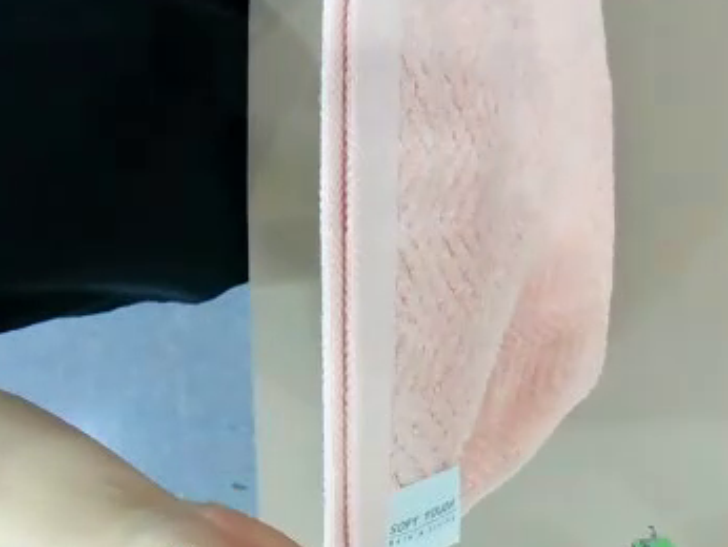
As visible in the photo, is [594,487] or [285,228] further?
[285,228]

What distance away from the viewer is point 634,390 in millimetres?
547

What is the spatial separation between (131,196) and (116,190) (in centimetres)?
1.6

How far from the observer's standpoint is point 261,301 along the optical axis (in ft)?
2.290

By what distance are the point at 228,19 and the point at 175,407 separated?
140.8 cm

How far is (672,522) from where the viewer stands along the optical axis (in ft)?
1.762

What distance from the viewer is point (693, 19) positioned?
509 millimetres

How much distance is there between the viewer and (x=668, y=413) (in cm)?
53.6

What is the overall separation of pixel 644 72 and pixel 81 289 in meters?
0.472

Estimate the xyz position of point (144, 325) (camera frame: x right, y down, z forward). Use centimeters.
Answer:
(-57.6, 12.7, 194.3)

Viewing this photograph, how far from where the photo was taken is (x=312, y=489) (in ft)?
2.258

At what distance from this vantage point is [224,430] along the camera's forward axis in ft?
6.055

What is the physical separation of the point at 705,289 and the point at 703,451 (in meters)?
0.123

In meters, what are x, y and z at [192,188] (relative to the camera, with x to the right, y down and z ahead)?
(-0.150, -0.076, 0.659)

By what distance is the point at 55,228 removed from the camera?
550 millimetres

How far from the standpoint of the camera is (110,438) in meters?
2.037

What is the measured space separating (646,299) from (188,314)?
1480 millimetres

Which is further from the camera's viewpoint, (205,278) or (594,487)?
(205,278)

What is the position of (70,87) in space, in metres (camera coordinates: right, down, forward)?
(-0.220, -0.142, 0.536)

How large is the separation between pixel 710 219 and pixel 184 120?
1.417 feet
